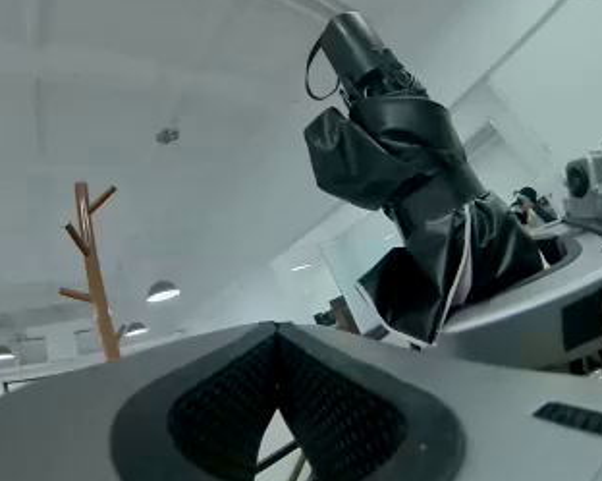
(1) Need depth of the spot at 359,257 from the camera. Use cm. Just the number.
Solution: 546
(2) Need depth of the coat rack located at 93,263 from the camera. Use cm. Just the number.
Solution: 60
(3) Need depth of the spot at 68,259 from the camera. Use cm. Just the number.
Solution: 431
(4) Need depth of the spot at 456,95 from the camera. Use cm. Just the number.
Solution: 237
(5) Need depth of the spot at 205,140 from the camera. Use cm. Just the number.
Solution: 339
(6) Need depth of the spot at 523,151 from the camera. Use cm. Just the number.
Solution: 345
(7) How far is the spot at 433,80 from me, looking through this camera? Use cm. Just the number.
Solution: 245
(8) Judging from the image, how far is the spot at 228,149 from the coat rack located at 93,263? Use cm. Just the number.
Solution: 345
